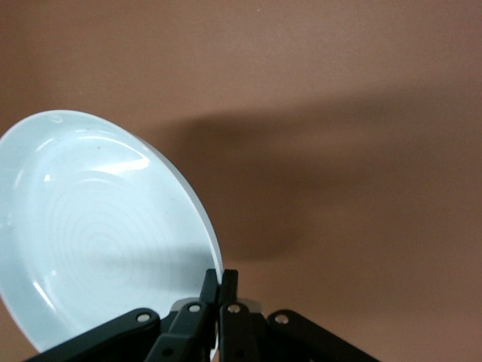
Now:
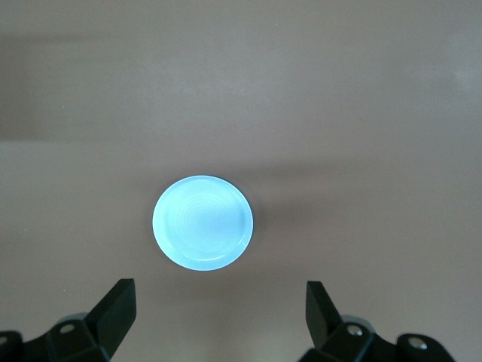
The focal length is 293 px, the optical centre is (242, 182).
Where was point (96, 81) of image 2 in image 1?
[113, 46]
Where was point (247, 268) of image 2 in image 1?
[346, 305]
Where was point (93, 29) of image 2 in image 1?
out of view
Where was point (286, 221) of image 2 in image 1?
[413, 243]
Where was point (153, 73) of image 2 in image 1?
[191, 22]
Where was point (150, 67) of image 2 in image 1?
[186, 12]
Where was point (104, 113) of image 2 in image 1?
[131, 94]
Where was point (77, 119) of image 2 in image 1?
[98, 106]
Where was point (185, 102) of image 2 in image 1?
[245, 63]
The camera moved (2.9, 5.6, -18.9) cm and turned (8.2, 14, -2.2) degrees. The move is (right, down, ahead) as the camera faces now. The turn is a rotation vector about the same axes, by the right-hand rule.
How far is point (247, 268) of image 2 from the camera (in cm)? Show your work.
Same point in image 1: (346, 305)
Lens distortion: small
With the camera's turn undone = (346, 305) rotated by (-8.2, -14, 2.2) degrees = (269, 352)
Parallax in y = 352 − 268 = 84 px
Pixels from centre = 352 − 182 = 170 px
Depth = (focal length × move down − pixels from centre × move ahead) ÷ parallax = (293 × 5.6 − 170 × (-18.9)) ÷ 84 = (1640.8 − (-3213)) ÷ 84 = 4853.8 ÷ 84 = 57.8 cm
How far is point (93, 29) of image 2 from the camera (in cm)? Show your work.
Same point in image 1: out of view, so can't triangulate
Estimated depth ≈ 48.3 cm
